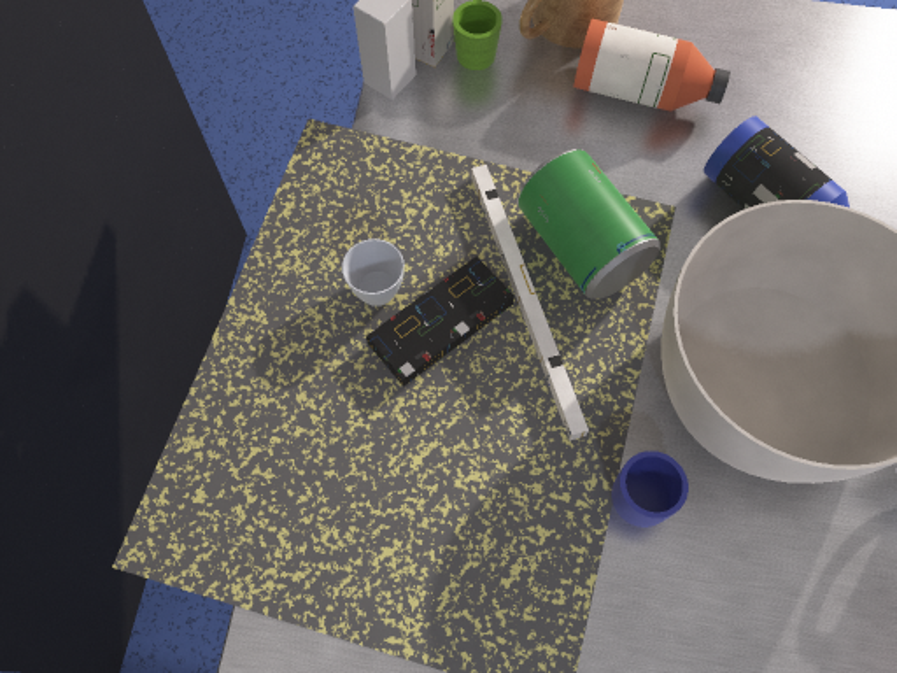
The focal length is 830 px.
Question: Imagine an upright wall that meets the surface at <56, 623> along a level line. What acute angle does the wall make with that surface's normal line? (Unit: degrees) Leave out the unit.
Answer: 90

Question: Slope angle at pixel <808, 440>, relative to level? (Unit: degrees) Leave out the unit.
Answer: 0

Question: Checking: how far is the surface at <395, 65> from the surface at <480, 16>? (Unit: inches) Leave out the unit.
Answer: 4.1

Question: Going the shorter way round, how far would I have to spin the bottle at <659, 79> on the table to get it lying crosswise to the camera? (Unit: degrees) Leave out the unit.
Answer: 18

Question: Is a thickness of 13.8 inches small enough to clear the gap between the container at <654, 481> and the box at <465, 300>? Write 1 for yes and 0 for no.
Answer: 0

